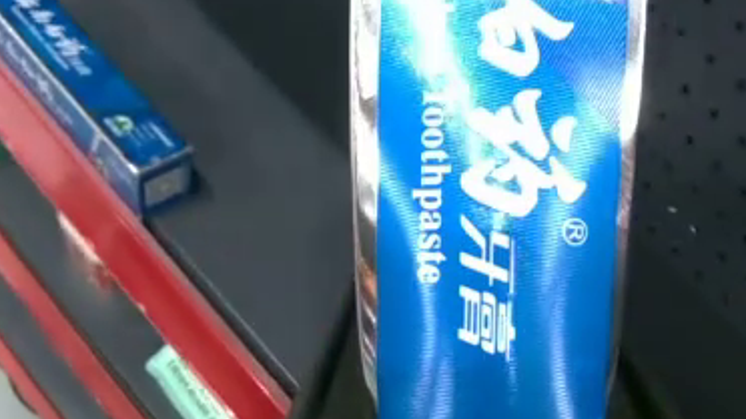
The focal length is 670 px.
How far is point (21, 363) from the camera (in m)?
1.068
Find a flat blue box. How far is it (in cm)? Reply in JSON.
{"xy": [71, 71], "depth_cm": 38.1}
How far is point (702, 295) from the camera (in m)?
0.501
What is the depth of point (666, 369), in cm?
45.9
